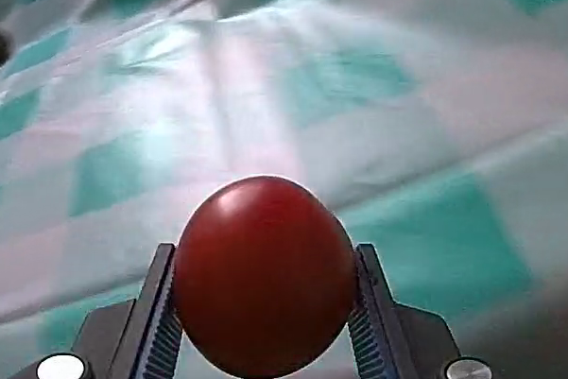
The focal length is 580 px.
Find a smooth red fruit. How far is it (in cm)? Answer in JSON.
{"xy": [265, 267], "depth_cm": 9.9}
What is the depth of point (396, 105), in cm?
24.0
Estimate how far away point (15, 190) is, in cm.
30.2
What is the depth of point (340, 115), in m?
0.249
